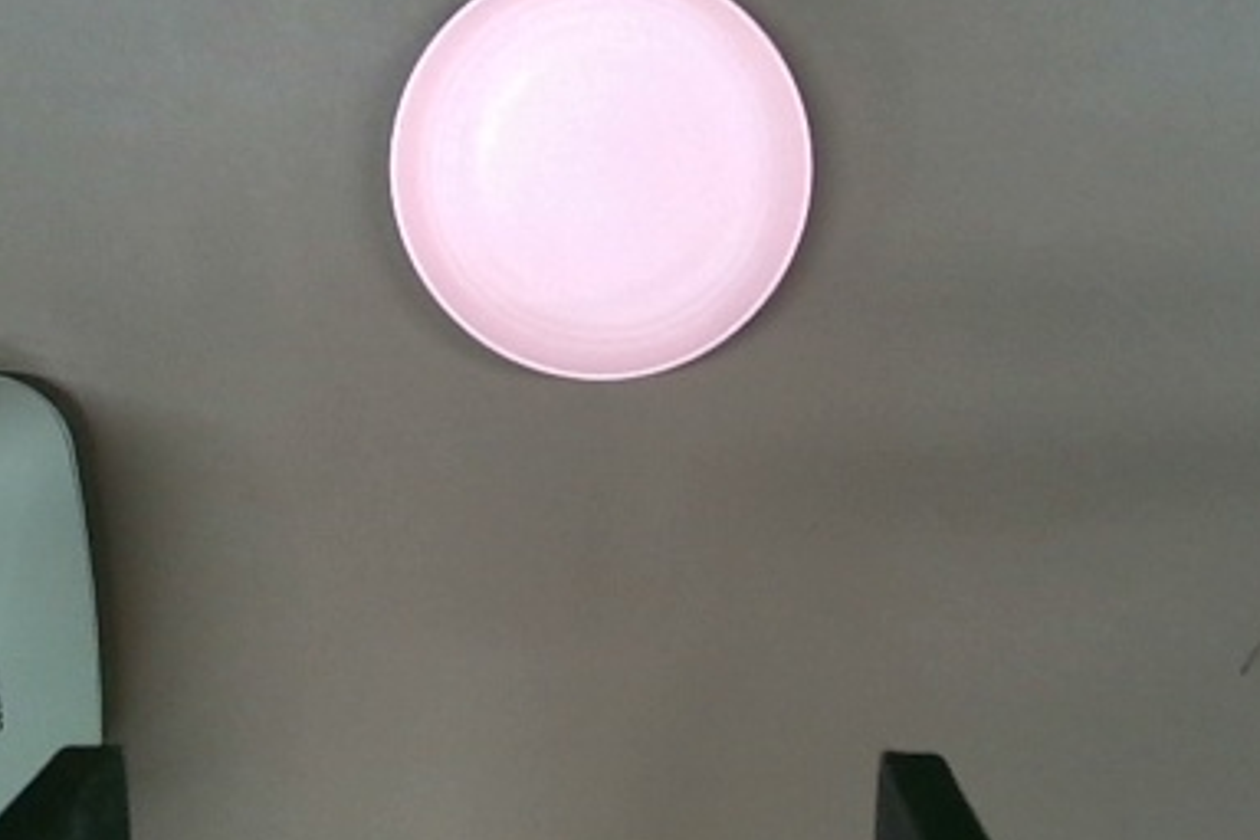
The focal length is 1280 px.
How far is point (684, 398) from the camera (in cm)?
63.9
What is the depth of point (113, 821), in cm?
14.7
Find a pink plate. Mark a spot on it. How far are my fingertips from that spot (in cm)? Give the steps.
Where the fingertips would meet: pixel (501, 829), depth ≈ 16.4 cm
Pink plate: pixel (605, 139), depth ≈ 61.8 cm
Ahead = object depth - fingertip depth = 61.8 - 16.4 = 45.4 cm
Right of the fingertips ≈ 2.2 cm
Down from the fingertips ≈ -16.4 cm
Distance = sqrt(ahead^2 + right^2 + down^2) = sqrt(45.4^2 + 2.2^2 + (-16.4)^2) = 48.3 cm
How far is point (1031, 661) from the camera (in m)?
0.65
